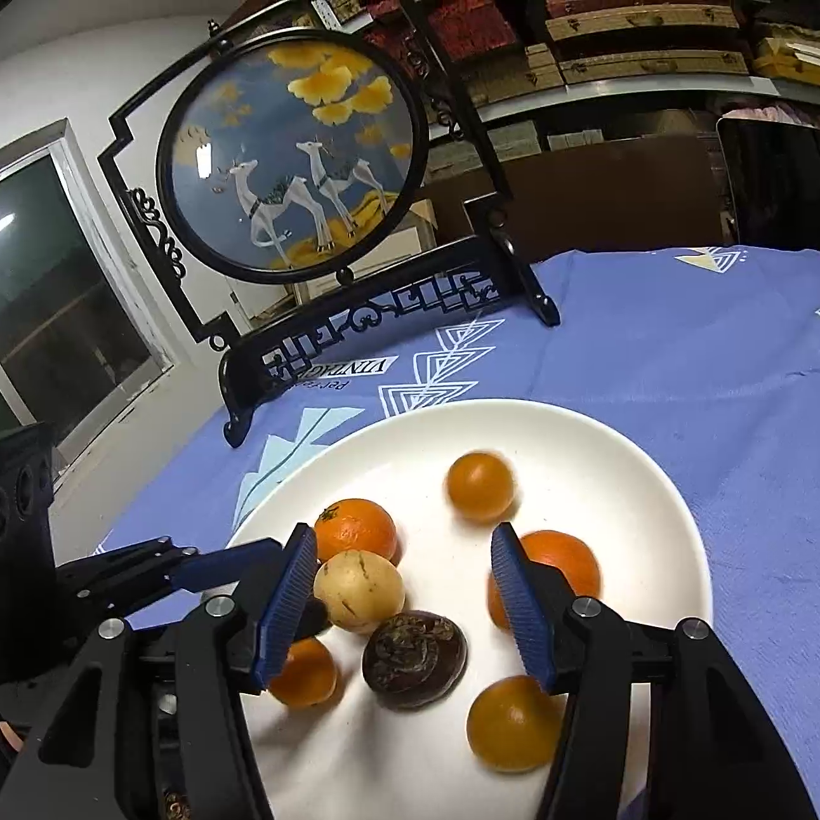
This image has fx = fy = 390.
If the camera swivels sideways, in which direction, left or right, does the white plate at <624, 457> get centred before it is lost?
A) right
B) left
Answer: A) right
Which direction, left or right, would a camera pan that heads away from the white plate at <624, 457>?
A) right
B) left
Answer: B) left
